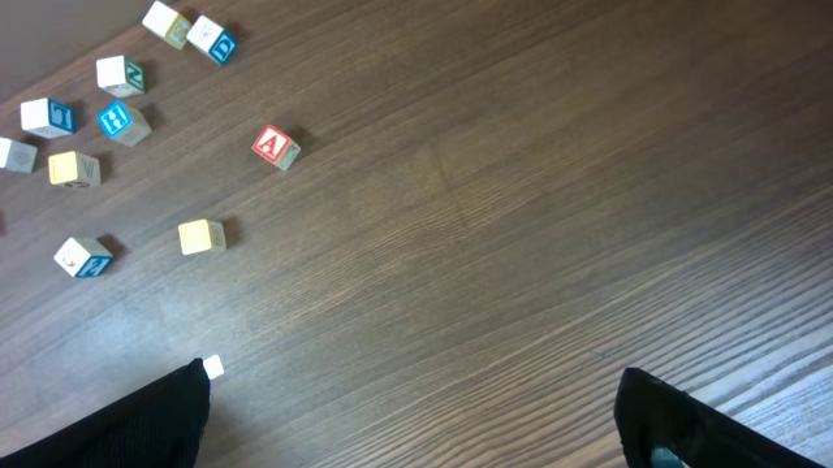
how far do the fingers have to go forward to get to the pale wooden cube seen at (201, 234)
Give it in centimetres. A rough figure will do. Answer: About 30 centimeters.
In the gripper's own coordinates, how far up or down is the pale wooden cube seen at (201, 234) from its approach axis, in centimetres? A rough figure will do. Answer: Down 10 centimeters.
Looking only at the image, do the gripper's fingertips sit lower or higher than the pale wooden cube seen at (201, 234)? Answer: Lower.
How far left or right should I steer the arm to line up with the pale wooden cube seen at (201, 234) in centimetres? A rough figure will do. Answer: Left 21 centimeters.
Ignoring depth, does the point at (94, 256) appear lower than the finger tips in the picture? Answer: No.
